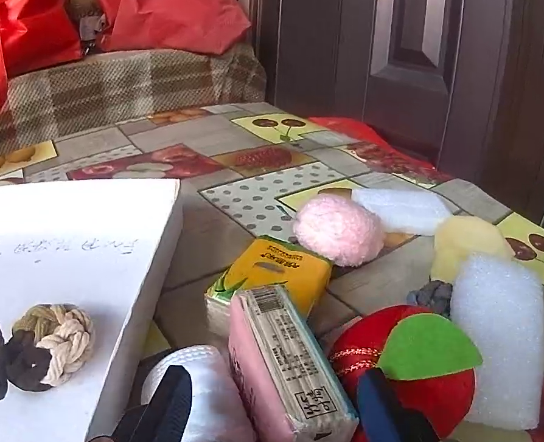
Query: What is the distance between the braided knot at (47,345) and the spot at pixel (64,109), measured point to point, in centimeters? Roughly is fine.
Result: about 60 centimetres
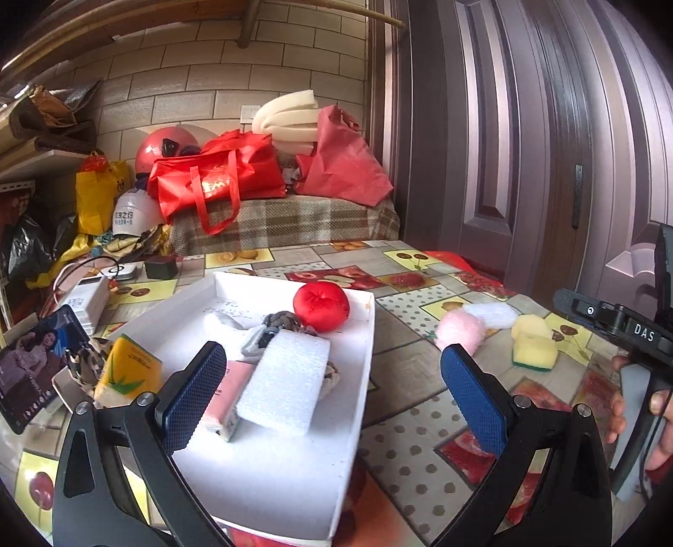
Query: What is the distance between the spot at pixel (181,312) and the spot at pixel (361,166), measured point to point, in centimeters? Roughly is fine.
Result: about 65 centimetres
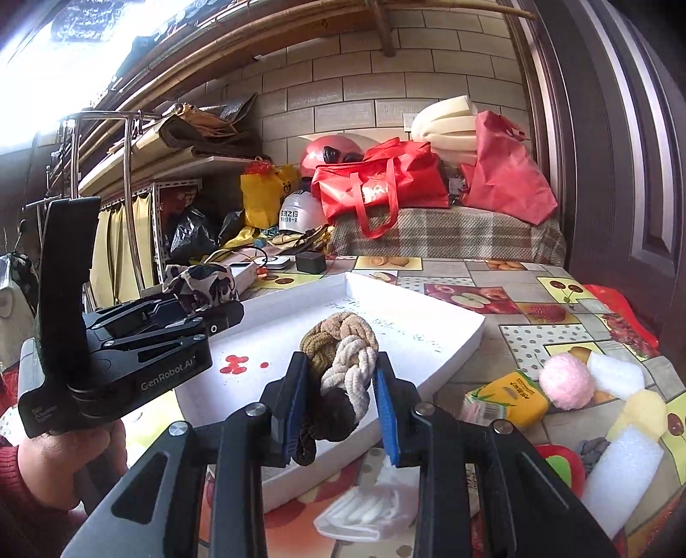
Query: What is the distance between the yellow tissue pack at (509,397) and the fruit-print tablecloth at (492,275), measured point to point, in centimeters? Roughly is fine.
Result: about 39 centimetres
